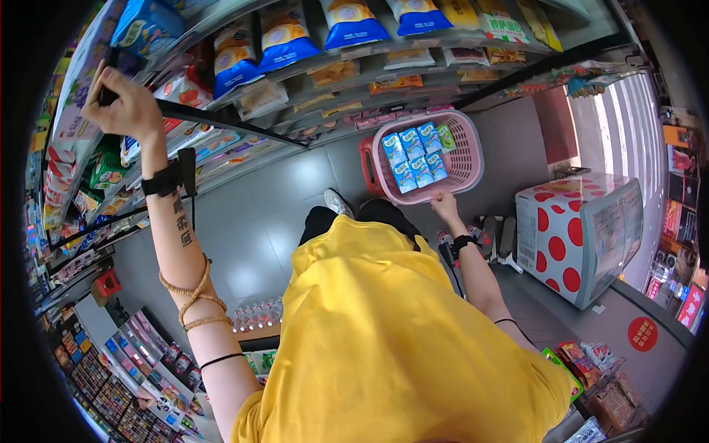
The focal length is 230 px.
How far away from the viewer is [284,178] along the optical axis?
1.507 metres

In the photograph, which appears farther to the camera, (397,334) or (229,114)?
(229,114)

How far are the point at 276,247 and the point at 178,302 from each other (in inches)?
56.58

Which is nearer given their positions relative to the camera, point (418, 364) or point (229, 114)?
point (418, 364)

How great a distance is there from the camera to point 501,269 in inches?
71.22

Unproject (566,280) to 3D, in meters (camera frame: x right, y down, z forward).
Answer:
(1.350, 0.429, 1.060)

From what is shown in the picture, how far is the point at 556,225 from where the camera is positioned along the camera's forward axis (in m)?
1.111

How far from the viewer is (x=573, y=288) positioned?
38.19 inches

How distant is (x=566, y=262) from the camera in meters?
1.053

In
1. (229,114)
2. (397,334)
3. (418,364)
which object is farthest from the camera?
(229,114)

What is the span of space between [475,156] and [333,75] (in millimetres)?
617

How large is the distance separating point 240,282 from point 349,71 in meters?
1.824

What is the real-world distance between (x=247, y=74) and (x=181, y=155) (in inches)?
7.13

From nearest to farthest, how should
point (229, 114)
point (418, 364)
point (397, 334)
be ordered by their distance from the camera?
point (418, 364) → point (397, 334) → point (229, 114)

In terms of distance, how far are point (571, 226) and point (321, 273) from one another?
57.36 inches

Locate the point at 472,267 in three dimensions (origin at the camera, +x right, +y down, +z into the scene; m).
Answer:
(0.255, 0.125, 0.507)

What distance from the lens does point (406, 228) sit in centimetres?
57.2

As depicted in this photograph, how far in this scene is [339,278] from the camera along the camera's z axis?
355mm

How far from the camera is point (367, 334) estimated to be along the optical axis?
245 mm

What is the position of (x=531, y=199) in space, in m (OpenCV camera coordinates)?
(1.192, -0.127, 1.351)

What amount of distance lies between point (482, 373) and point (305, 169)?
1509 millimetres

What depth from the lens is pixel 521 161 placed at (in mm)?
1556
